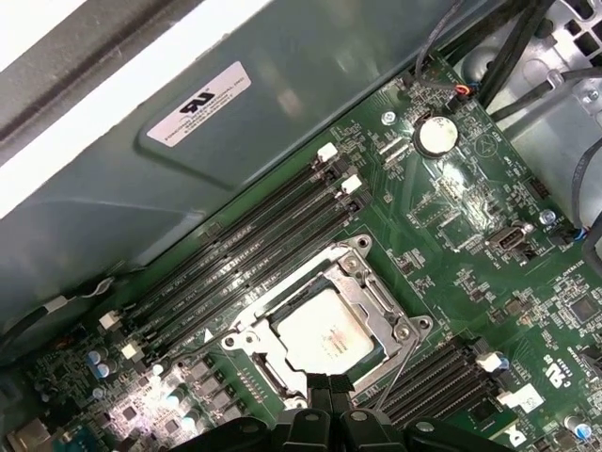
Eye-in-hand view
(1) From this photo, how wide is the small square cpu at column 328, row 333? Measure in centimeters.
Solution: 4.4 cm
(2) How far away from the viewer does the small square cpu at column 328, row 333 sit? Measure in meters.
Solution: 0.200 m
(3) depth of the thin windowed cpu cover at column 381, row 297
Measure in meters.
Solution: 0.199 m
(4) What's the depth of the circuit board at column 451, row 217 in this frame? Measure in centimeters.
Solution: 20.3 cm
